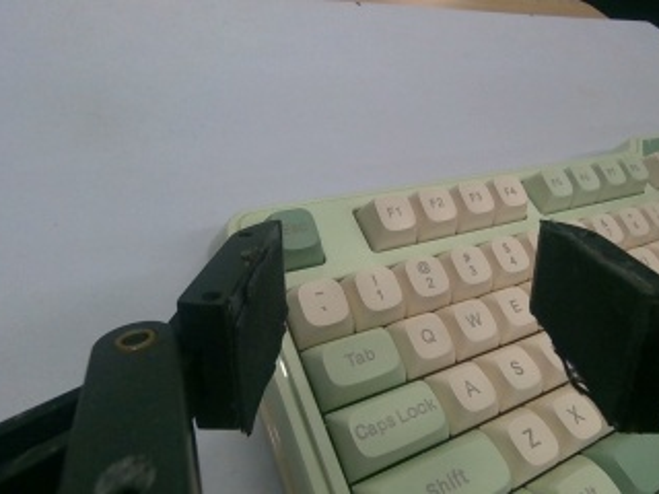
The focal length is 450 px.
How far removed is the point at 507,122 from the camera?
292 mm

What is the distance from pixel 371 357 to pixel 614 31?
514 millimetres

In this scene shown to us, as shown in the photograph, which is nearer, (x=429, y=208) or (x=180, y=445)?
(x=180, y=445)

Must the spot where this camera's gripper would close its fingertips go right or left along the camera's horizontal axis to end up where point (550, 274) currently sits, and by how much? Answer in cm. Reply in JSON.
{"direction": "right", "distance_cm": 3.0}

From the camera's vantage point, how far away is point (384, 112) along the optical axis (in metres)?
0.270

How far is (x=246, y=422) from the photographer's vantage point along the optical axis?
75 millimetres

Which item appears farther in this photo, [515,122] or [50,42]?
[515,122]

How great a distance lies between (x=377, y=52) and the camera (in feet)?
1.037

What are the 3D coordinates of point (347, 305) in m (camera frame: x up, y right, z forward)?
(-0.017, 0.005, 0.133)

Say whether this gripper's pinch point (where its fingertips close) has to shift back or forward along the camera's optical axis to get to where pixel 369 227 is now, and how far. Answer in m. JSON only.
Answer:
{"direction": "forward", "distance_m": 0.049}

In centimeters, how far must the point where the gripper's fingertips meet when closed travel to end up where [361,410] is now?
4.3

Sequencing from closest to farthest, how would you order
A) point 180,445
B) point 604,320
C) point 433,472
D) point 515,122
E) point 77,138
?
point 180,445 < point 604,320 < point 433,472 < point 77,138 < point 515,122

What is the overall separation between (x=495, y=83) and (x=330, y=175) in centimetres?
18.1

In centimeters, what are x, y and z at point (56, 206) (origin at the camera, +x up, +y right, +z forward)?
(1.6, -10.6, 18.2)

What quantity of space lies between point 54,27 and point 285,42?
0.130m

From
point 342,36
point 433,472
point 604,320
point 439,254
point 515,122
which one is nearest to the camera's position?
point 604,320

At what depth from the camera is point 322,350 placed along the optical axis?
12.5 cm

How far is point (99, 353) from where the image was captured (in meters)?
0.069

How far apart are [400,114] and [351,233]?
0.460 ft

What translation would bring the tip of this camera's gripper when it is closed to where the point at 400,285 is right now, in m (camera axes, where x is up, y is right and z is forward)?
(-0.010, 0.005, 0.035)

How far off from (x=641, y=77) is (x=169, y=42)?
1.327 feet

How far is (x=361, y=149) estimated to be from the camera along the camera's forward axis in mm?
242

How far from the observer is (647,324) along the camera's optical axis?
0.219 ft

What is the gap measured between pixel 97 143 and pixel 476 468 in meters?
0.200

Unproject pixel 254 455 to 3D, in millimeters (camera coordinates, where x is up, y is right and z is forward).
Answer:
(-63, -22, 136)

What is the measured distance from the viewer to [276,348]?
0.094 meters

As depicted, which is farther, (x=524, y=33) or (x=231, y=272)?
(x=524, y=33)
